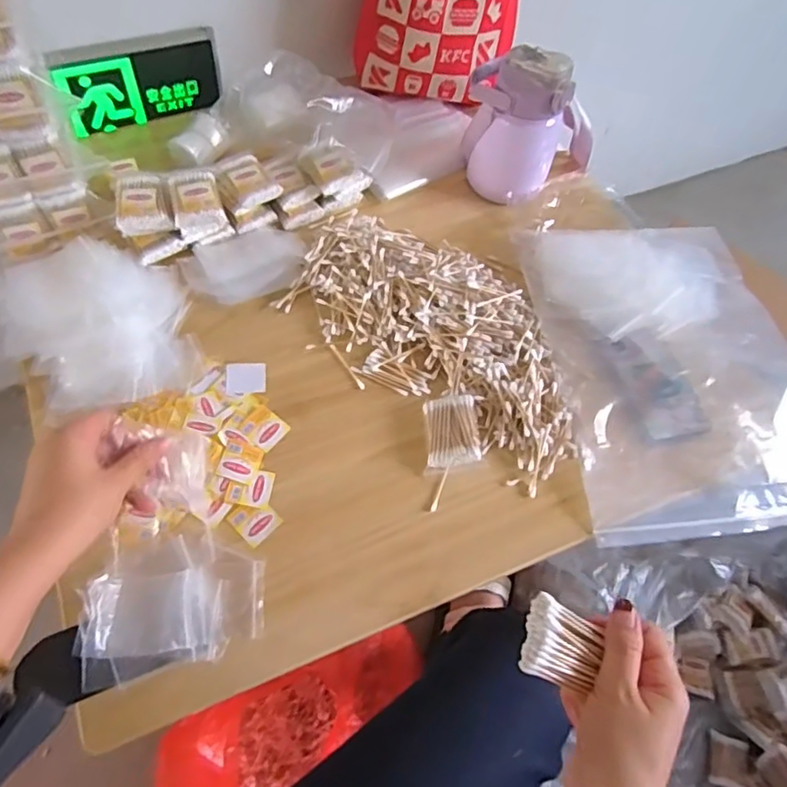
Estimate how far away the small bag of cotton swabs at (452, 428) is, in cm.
62.4
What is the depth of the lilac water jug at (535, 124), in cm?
74.8
